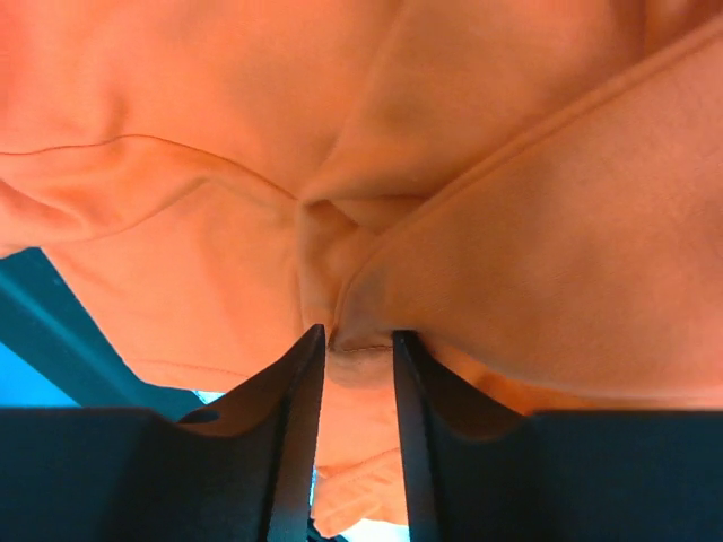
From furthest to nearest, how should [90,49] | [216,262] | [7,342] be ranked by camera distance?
[7,342], [216,262], [90,49]

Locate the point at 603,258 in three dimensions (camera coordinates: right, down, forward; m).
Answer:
(0.043, -0.003, 0.078)

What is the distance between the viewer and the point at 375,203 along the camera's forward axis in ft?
0.370

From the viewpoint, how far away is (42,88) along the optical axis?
124 mm

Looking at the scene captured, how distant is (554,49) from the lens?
75 mm

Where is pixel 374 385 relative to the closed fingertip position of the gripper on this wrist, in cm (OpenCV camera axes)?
(0.6, 2.4, 2.4)

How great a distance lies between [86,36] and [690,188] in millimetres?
144

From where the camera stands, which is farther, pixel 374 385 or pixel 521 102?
pixel 374 385

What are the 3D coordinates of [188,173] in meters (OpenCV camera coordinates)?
(-0.054, -0.032, 0.138)

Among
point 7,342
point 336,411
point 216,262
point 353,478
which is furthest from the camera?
point 7,342

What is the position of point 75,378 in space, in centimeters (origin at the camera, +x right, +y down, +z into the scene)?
(-18.3, 6.6, 28.0)

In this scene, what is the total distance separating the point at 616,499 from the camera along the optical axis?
1.17 inches

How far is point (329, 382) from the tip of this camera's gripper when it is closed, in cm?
4.8

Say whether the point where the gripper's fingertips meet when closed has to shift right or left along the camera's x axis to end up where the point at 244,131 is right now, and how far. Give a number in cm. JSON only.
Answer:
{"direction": "left", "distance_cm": 3.3}

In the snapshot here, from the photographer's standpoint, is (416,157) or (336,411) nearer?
(416,157)

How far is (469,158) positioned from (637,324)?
45 millimetres

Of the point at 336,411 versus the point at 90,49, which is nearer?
the point at 90,49

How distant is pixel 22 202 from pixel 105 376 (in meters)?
0.152

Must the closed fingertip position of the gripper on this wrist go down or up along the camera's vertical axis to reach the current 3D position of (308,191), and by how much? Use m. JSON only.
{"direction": "up", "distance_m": 0.042}

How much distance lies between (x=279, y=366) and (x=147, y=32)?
0.309ft

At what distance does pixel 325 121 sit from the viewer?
119 millimetres

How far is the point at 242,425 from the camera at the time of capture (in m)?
0.069

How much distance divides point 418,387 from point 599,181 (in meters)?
0.051

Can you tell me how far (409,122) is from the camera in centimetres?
9.6

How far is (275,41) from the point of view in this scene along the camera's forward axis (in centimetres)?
11.0

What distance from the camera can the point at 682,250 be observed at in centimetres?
7.1

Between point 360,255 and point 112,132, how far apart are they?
0.083 m
